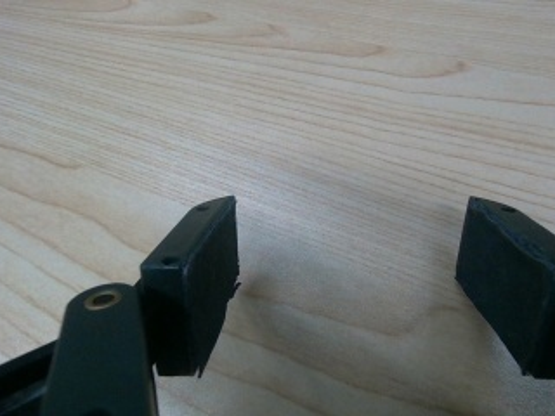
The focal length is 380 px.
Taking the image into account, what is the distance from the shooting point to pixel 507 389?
8.6 centimetres

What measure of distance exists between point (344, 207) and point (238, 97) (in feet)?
0.216

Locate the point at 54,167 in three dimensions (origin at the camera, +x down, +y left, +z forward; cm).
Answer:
(-1.5, 8.3, 14.9)

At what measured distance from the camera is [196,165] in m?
0.138

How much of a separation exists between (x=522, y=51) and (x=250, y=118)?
0.110 m

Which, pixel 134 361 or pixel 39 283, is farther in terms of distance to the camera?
pixel 39 283

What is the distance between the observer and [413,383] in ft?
0.296

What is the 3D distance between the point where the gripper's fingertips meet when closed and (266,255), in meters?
0.024

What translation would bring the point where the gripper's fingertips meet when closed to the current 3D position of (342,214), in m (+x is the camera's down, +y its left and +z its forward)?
(-0.005, -0.002, 0.007)

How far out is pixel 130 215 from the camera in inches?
5.18

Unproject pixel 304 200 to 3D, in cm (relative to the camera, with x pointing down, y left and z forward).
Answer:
(-0.3, -0.9, 12.3)

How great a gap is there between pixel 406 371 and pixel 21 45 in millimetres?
224

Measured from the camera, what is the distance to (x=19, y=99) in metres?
0.174

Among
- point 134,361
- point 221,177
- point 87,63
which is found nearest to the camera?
point 134,361

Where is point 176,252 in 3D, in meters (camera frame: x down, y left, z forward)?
(0.008, 0.019, 0.072)

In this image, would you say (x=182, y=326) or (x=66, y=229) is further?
(x=66, y=229)

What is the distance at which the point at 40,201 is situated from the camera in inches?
5.57

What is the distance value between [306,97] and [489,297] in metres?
0.100

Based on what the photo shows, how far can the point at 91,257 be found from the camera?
126 mm

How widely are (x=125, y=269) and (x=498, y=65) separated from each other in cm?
15.3

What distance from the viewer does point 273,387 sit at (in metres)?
0.096

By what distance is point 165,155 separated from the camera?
143 millimetres

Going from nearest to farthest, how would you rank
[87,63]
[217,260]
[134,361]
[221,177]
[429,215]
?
1. [134,361]
2. [217,260]
3. [429,215]
4. [221,177]
5. [87,63]

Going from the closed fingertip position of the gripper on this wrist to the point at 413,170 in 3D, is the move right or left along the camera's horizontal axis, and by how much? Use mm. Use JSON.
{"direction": "right", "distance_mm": 26}

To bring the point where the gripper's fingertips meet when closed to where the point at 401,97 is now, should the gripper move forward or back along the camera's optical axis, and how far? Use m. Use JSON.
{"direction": "forward", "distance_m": 0.027}

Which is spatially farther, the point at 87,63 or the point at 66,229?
the point at 87,63
